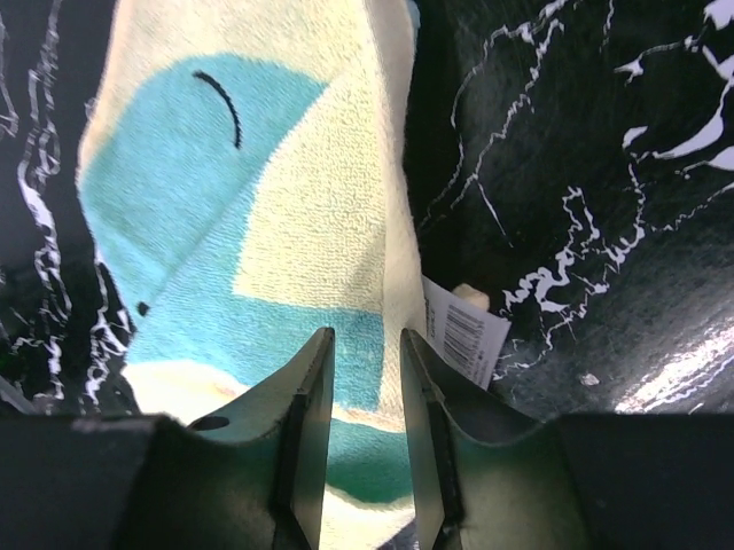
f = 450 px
1. How far laterally do the gripper fingers have to travel to be aligned with the label, in millimetres?
34 millimetres right
2. How far apart sideways are the gripper tips and the towel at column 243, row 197, and in what direction, in millimetres?
43 millimetres left
